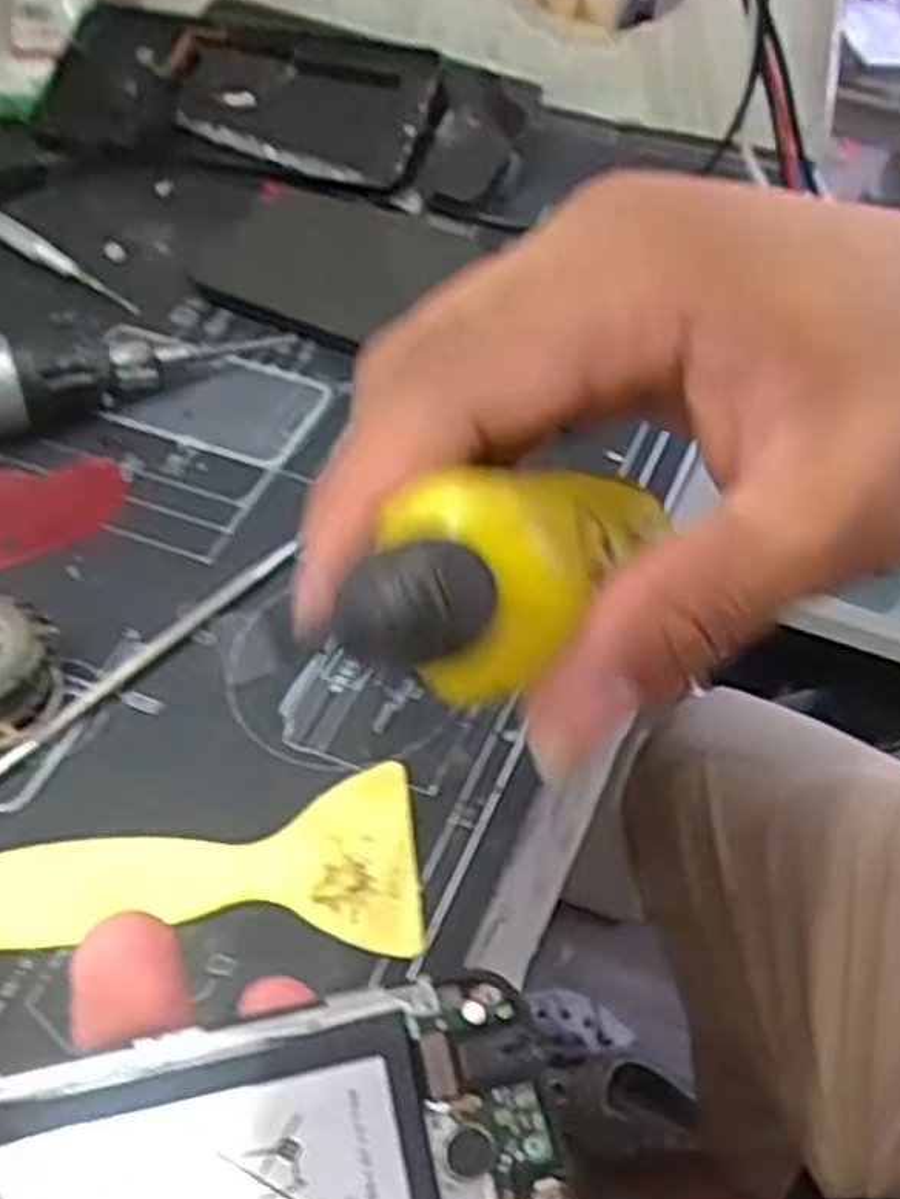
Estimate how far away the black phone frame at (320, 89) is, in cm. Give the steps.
Endpoints: (167, 64), (429, 131)
Physical span: about 11.3 cm
Span in pixels = sqrt((429 - 167)^2 + (131 - 64)^2) = 270 px
Focal length: about 1120 px
Depth = focal length * physical span / span in pixels = 1120 * 11.3 / 270 = 46.9 cm
